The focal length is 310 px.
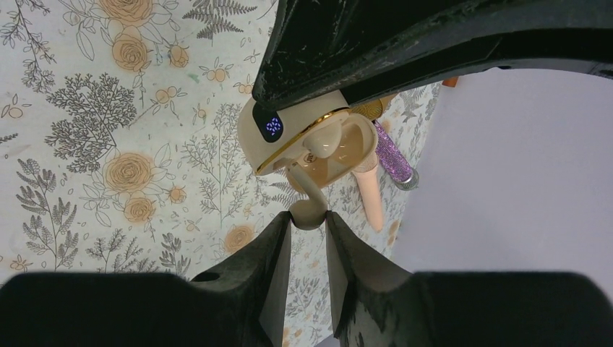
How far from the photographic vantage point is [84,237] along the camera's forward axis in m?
0.284

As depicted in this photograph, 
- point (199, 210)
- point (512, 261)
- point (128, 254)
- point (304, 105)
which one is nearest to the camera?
point (304, 105)

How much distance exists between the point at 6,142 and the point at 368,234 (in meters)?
0.588

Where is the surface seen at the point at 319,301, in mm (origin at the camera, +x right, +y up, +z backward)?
(20, -254, -639)

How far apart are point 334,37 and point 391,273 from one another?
72 millimetres

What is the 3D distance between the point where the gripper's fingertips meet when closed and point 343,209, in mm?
427

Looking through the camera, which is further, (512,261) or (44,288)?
(512,261)

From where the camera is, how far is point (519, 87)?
567mm

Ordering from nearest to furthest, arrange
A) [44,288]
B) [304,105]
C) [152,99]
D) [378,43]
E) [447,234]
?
1. [44,288]
2. [378,43]
3. [304,105]
4. [152,99]
5. [447,234]

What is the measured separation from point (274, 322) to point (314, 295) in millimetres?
568

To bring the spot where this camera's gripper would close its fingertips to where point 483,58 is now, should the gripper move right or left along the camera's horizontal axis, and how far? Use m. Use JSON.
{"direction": "right", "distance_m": 0.059}

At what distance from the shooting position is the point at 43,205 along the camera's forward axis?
253 millimetres

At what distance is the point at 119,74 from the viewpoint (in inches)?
10.03

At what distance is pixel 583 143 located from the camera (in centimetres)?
51.6

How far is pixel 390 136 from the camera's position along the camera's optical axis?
59.2 cm

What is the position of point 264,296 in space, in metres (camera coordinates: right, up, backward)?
(-0.010, -0.026, -0.068)

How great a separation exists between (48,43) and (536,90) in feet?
2.222

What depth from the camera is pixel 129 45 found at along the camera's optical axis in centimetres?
25.2

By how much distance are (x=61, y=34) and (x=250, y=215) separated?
26.8cm

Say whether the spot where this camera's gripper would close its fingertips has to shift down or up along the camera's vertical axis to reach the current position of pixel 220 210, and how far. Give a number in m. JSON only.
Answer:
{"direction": "down", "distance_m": 0.023}

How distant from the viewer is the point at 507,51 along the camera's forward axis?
10.0cm

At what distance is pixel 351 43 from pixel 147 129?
25.0cm

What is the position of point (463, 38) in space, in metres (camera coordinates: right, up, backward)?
(0.039, 0.035, -0.079)

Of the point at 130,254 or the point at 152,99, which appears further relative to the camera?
the point at 130,254

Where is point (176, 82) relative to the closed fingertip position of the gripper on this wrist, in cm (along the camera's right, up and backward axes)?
(-12.3, 10.5, -13.8)

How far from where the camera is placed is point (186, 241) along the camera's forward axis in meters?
0.363

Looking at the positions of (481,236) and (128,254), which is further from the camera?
(481,236)
